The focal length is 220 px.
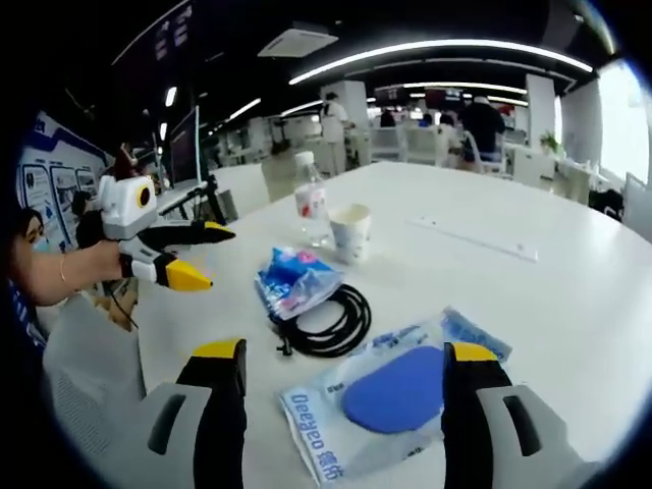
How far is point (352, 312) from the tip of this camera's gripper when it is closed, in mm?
131

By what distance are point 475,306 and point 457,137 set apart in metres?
2.833

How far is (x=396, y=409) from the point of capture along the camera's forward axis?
14.5cm

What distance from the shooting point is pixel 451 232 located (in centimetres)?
39.3

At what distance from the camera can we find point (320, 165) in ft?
13.344

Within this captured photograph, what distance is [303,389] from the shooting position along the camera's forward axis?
17.0 cm

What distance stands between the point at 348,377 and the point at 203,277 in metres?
0.172

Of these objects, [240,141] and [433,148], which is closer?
[433,148]

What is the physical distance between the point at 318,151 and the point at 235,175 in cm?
250.1

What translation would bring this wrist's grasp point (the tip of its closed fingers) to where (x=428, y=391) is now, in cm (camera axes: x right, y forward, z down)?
(6.9, 2.4, 7.5)

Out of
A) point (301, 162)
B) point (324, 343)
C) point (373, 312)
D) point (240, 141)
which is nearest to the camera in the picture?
point (324, 343)

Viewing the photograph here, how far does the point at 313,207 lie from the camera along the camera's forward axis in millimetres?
369

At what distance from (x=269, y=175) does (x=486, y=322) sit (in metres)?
4.963

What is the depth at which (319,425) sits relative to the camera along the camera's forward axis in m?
0.140

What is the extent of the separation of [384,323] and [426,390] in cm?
10.2

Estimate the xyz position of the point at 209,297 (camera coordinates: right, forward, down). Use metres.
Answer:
(-0.228, 0.323, 0.088)

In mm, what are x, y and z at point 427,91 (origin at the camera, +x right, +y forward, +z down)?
(1294, 2366, -2308)

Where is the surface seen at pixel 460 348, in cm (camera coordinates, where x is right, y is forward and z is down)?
(6.1, 8.7, 5.0)

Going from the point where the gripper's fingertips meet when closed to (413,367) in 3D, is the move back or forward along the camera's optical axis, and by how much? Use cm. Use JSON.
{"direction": "forward", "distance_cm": 5.0}

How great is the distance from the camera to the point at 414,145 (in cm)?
226.9

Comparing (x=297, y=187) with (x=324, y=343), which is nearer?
(x=324, y=343)

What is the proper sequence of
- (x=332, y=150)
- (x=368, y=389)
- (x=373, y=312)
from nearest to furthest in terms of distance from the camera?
(x=368, y=389), (x=373, y=312), (x=332, y=150)

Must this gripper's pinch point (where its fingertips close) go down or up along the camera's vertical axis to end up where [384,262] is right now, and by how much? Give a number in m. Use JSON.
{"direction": "up", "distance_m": 0.032}

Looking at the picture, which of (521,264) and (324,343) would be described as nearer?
(324,343)

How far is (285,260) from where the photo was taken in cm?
34.4

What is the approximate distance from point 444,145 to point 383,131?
2.889 feet

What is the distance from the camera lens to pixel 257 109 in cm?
453.4
